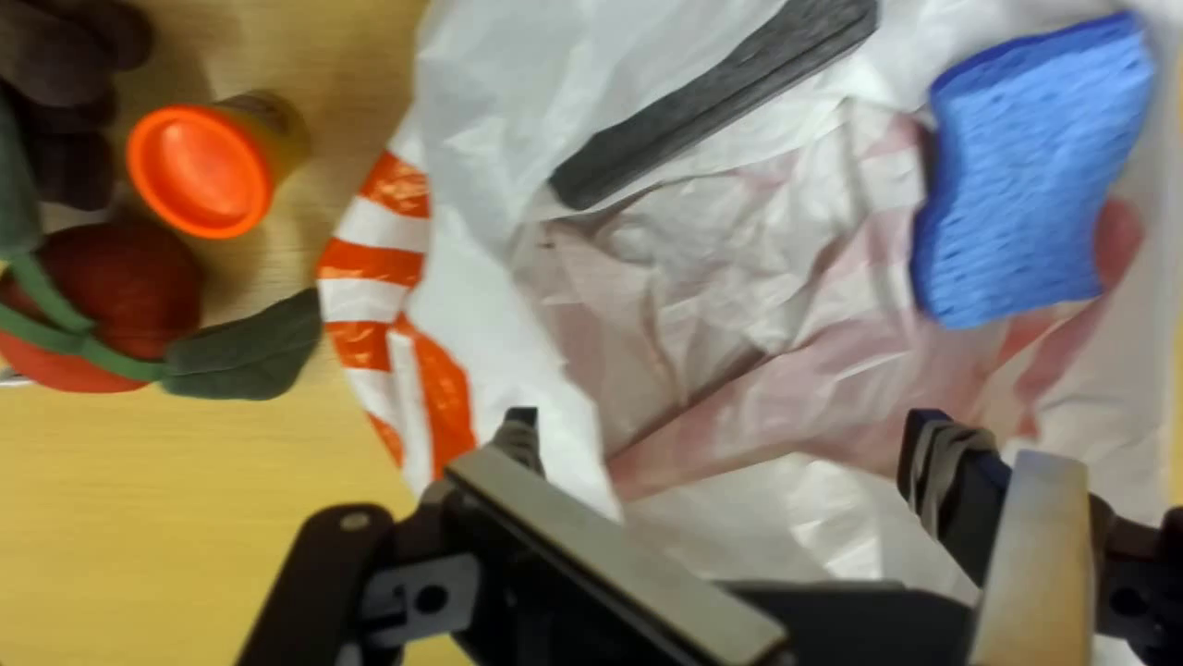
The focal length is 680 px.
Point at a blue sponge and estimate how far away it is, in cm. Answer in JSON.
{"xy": [1030, 177], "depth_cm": 26.8}
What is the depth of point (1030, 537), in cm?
9.7
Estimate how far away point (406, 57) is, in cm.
28.3
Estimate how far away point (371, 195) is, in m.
0.266
